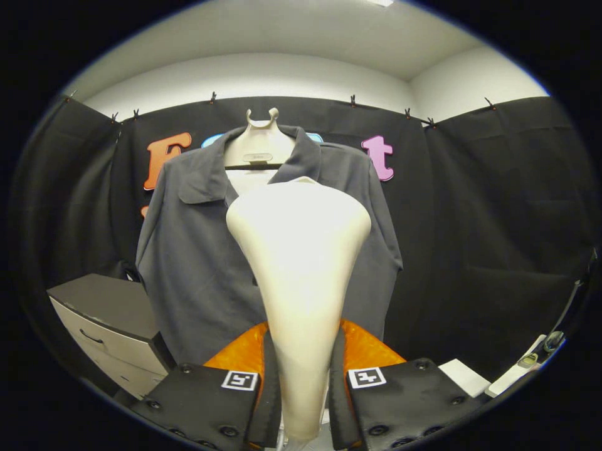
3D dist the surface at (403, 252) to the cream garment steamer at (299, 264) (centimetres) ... 106
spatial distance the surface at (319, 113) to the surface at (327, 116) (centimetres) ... 5
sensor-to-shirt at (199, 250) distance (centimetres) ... 29
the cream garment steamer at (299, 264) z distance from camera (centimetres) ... 11
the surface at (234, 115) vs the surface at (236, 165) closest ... surface at (236, 165)
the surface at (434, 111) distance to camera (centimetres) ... 141
